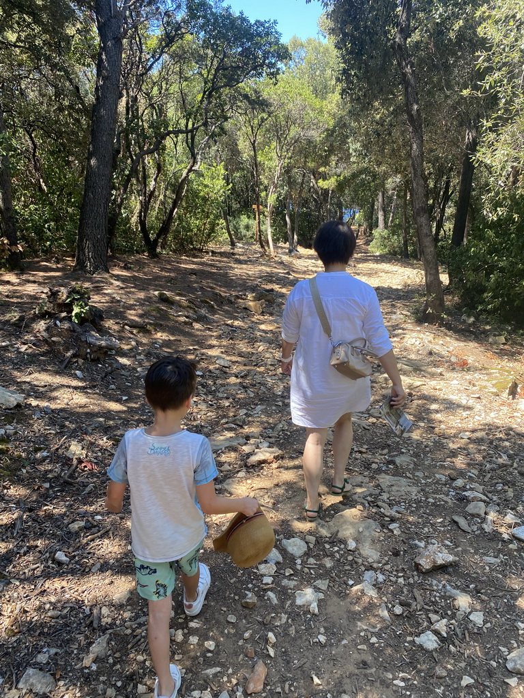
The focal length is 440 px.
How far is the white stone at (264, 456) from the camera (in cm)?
376.2
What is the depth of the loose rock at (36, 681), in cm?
181.2
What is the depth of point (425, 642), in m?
2.068
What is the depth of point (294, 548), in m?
2.691
